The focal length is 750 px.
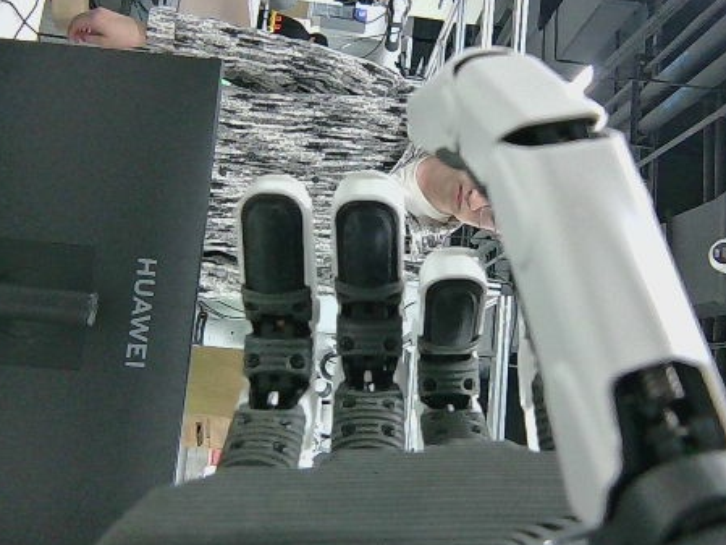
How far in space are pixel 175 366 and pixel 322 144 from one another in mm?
820

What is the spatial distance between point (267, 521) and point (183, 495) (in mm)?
25

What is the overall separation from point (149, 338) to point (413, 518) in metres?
0.663

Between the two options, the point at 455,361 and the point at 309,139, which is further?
the point at 309,139

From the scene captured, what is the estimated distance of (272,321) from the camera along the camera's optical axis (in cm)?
19.1

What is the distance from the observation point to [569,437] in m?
0.104

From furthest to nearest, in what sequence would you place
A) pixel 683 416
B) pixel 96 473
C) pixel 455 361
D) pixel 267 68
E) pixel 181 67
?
pixel 267 68 → pixel 181 67 → pixel 96 473 → pixel 455 361 → pixel 683 416

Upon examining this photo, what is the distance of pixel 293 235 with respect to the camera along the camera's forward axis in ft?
0.631

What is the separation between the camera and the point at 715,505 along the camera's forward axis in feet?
0.292

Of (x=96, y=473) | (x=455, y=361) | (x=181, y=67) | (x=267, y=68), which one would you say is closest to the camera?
(x=455, y=361)

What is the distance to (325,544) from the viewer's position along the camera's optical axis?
0.107 metres

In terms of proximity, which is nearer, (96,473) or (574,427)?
(574,427)

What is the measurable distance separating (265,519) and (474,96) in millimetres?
82

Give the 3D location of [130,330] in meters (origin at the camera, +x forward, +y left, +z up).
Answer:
(0.743, 0.227, -0.057)

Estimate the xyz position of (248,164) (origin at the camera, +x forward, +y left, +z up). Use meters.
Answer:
(1.452, 0.221, 0.209)

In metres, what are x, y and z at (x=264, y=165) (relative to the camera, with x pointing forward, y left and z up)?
(1.457, 0.190, 0.207)

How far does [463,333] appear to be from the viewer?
0.222 meters

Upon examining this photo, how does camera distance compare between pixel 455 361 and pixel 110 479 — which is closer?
pixel 455 361

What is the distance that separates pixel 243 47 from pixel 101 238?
32.84 inches

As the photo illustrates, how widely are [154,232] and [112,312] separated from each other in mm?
89

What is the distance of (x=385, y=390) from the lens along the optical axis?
0.218 metres

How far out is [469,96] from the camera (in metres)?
0.137

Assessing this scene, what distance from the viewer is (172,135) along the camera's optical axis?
0.768m
